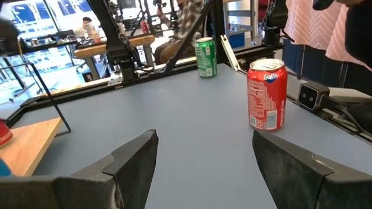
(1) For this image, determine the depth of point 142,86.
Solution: 27.0 inches.
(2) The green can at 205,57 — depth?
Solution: 23.5 inches.
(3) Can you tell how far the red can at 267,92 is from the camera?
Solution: 12.4 inches.
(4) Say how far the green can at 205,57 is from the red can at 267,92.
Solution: 12.7 inches.
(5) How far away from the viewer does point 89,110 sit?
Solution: 22.4 inches.
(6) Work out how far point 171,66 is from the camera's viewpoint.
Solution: 27.8 inches.
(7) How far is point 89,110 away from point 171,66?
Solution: 12.5 inches.
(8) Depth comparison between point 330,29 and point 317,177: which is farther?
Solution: Point 330,29.
